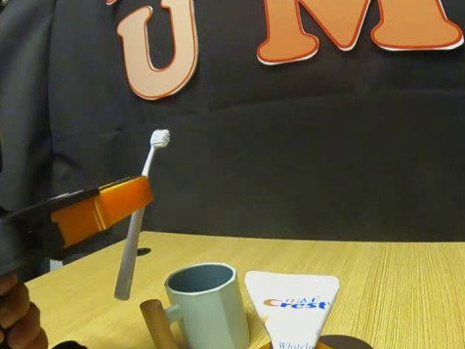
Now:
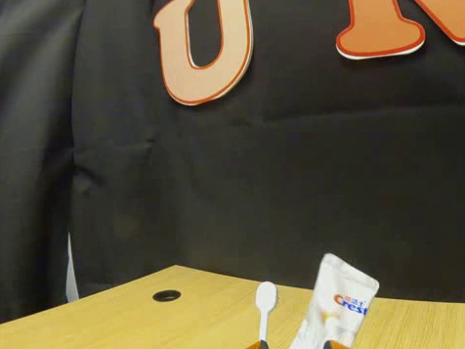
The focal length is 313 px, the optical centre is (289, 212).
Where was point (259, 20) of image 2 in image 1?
[203, 33]
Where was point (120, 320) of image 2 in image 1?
[100, 274]
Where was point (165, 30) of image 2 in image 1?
[127, 38]
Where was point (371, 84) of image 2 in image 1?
[281, 82]
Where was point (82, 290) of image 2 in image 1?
[65, 260]
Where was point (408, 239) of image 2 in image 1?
[315, 191]
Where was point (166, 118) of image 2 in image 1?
[130, 110]
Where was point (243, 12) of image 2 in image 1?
[191, 26]
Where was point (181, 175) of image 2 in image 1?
[146, 155]
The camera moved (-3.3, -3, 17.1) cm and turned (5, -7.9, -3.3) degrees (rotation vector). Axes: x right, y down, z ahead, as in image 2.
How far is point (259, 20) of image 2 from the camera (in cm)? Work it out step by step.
In image 1: (203, 33)
Lens distortion: too large to triangulate
Estimated depth ≈ 40.6 cm
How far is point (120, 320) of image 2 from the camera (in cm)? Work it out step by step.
In image 1: (100, 274)
Lens distortion: too large to triangulate
Estimated depth ≈ 41.9 cm
